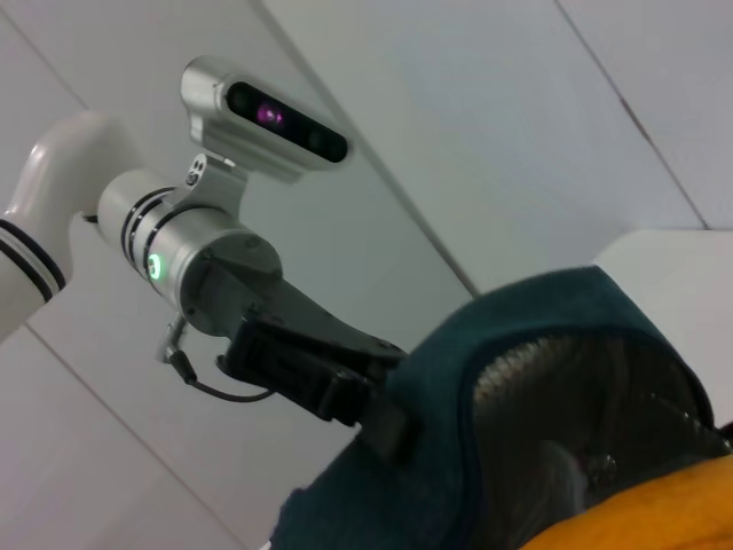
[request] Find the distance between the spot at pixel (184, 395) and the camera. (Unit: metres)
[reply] 1.409m
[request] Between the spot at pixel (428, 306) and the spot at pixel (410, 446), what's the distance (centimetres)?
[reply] 120.7cm
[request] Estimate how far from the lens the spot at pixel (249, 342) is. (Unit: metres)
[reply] 0.270m
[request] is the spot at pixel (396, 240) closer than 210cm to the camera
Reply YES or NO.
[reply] YES
